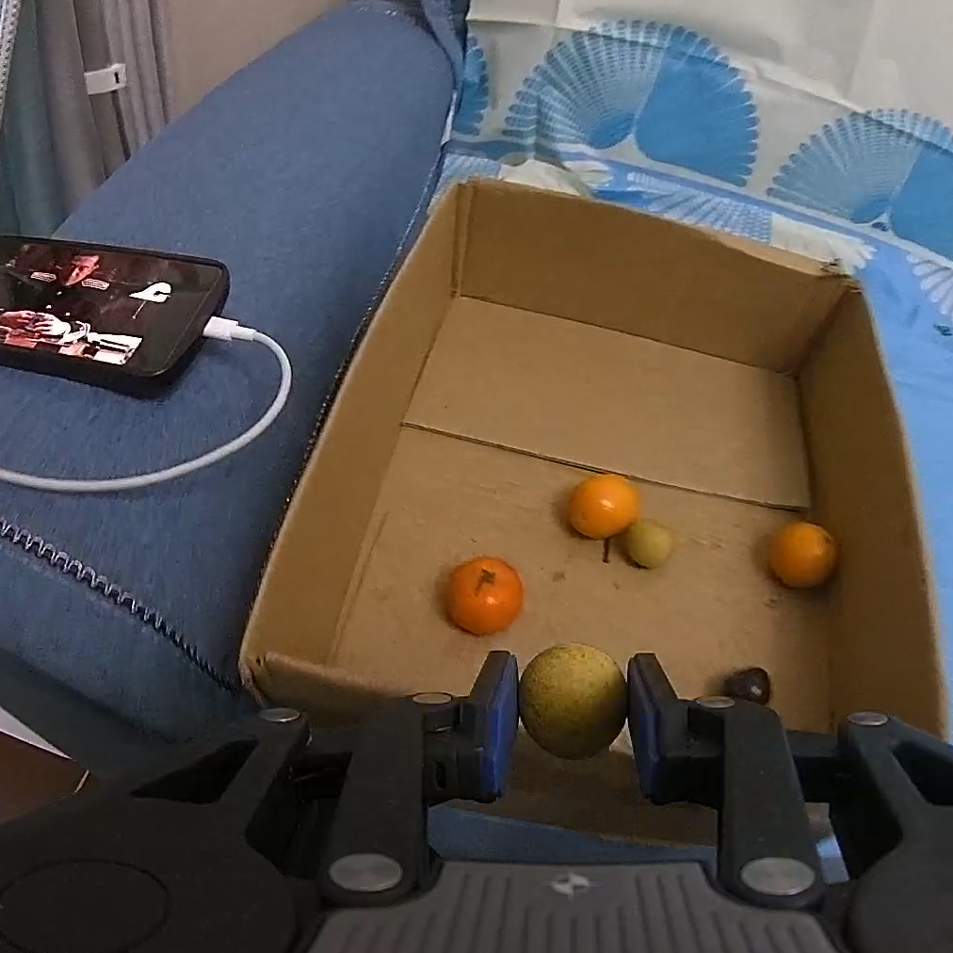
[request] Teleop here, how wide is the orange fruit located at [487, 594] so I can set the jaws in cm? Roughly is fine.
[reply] 4 cm
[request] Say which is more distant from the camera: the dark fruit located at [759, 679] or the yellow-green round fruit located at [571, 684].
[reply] the dark fruit
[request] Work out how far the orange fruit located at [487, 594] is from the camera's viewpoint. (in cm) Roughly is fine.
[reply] 34 cm
